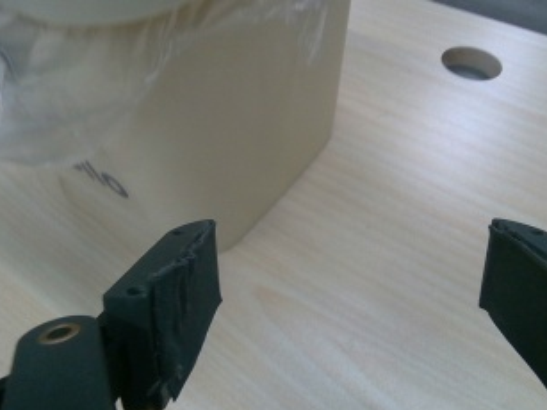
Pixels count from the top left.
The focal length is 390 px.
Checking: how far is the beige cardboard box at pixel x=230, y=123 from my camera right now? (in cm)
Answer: 15.2 cm from the camera.
